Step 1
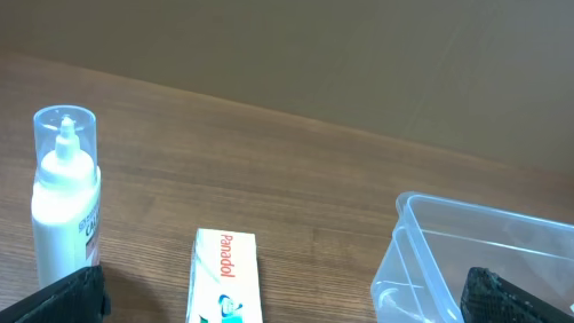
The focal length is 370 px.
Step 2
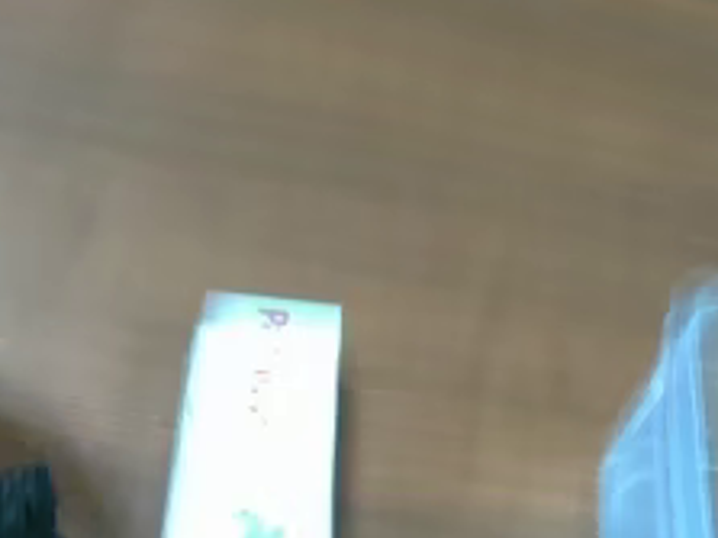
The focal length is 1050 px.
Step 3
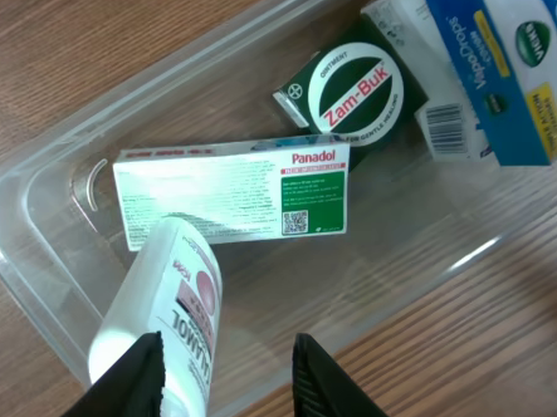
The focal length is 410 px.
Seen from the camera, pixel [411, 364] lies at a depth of three hundred fourteen millimetres.
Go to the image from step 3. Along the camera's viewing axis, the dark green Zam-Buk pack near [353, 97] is two hundred twenty-five millimetres out.
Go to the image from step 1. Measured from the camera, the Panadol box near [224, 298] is two hundred fifty-eight millimetres away.
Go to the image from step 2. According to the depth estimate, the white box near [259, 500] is three hundred fifty-one millimetres from the camera.
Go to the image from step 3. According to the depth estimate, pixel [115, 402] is sixty millimetres from the camera.
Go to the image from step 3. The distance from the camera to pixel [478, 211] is three hundred five millimetres.
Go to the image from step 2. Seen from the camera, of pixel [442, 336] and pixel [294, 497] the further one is pixel [442, 336].
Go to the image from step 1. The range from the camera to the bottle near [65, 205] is one hundred ninety-eight millimetres.
